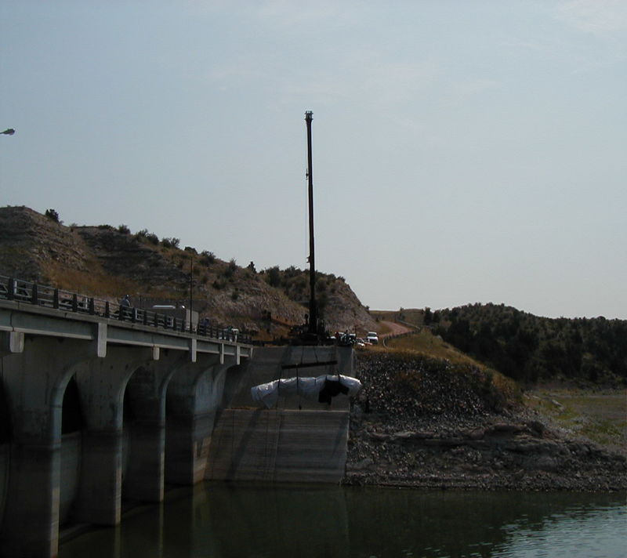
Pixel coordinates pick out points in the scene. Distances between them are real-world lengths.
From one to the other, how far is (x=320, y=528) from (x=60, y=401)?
1540cm

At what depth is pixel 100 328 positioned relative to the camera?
33.0 metres

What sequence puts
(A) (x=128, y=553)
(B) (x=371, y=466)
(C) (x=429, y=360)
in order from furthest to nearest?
1. (C) (x=429, y=360)
2. (B) (x=371, y=466)
3. (A) (x=128, y=553)

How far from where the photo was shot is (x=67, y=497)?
123ft

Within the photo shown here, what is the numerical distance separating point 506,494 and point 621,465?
9.19 m

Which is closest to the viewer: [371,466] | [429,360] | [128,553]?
[128,553]

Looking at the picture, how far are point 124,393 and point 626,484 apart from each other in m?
31.3

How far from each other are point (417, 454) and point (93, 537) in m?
23.5

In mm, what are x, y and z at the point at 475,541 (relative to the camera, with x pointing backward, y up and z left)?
(-37625, -12818, -7913)

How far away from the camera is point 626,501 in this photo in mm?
45562

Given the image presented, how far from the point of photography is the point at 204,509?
43.9 meters

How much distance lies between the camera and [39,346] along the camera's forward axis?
3294 cm

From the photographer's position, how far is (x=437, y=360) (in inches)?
2442

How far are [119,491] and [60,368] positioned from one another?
29.0ft

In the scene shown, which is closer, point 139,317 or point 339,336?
point 139,317

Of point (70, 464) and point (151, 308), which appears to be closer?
point (70, 464)

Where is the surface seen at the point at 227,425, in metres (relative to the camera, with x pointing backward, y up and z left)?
(-55.19, -10.48, 6.15)

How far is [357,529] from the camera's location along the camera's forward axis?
131ft

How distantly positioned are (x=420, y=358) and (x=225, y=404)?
53.0 ft

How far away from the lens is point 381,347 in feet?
218

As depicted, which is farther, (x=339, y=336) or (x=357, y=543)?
(x=339, y=336)

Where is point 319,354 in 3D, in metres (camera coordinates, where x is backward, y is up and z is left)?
(-60.25, -5.92, -0.46)

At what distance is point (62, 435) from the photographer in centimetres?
3734
